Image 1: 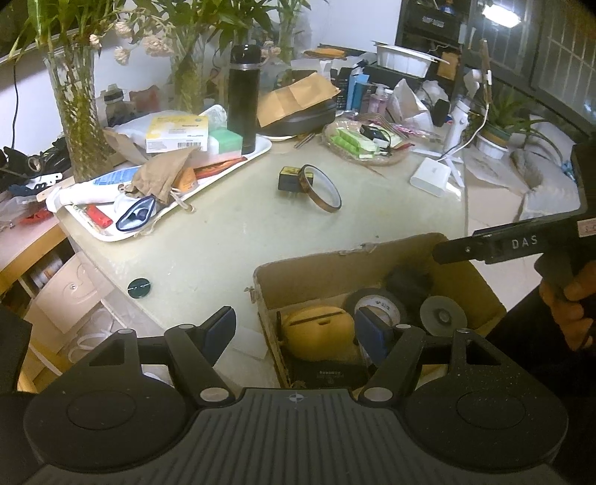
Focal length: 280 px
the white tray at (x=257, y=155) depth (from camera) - 0.54 m
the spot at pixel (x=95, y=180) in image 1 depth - 0.38 m
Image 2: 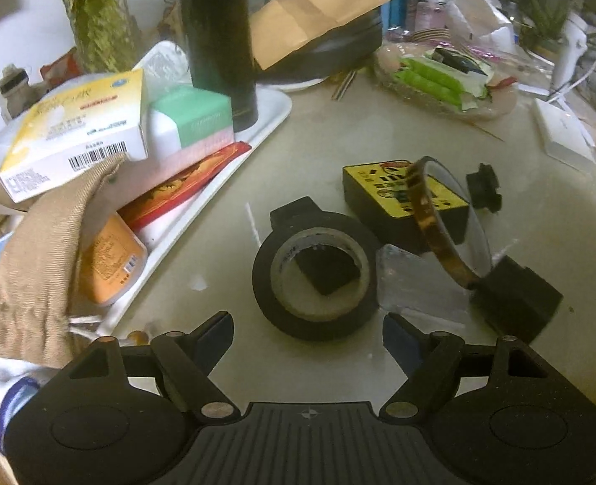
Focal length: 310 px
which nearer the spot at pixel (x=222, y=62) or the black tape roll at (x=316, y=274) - the black tape roll at (x=316, y=274)
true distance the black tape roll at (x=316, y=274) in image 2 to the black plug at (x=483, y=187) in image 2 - 0.15 m
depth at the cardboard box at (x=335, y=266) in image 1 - 0.28 m
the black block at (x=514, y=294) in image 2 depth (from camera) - 0.14 m
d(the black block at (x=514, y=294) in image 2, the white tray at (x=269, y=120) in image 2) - 0.26 m
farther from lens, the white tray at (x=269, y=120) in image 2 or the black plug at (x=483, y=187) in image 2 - the white tray
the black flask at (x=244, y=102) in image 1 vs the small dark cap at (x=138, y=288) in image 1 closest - the small dark cap
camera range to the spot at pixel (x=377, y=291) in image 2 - 0.15 m
